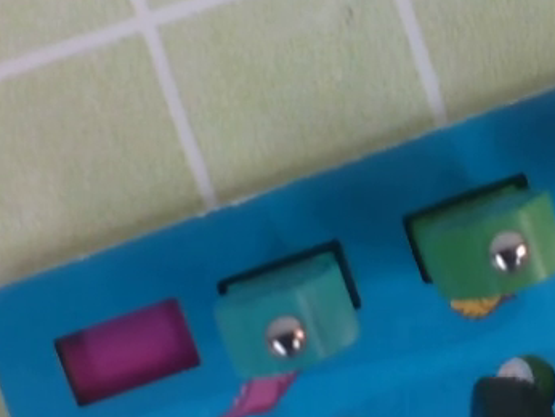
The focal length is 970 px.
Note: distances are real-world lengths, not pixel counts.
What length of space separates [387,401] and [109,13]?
9.1 cm

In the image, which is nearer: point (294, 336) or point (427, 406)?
point (294, 336)

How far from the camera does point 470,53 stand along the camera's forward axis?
0.609 ft

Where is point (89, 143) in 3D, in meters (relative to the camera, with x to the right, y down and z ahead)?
(-0.036, -0.012, 0.190)

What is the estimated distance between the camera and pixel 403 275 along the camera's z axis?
184 millimetres

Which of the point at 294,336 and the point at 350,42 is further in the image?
the point at 350,42

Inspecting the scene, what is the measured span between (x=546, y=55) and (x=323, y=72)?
0.04m

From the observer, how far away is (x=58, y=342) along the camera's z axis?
18.7cm

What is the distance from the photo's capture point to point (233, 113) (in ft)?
0.62

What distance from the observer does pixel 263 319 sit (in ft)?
0.50

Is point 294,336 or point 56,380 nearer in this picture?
point 294,336

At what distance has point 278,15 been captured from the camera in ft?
0.61

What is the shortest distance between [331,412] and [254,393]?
1.5cm

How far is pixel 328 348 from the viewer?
153 mm

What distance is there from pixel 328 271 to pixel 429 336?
0.03m

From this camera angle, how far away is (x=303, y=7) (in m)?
0.19

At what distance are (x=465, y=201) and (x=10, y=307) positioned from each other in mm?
88

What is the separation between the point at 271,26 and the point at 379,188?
0.04 meters

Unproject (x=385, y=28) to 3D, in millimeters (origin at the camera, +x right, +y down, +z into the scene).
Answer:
(21, -34, 186)

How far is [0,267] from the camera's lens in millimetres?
191

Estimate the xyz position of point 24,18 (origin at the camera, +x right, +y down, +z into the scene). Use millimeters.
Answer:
(-47, -36, 189)
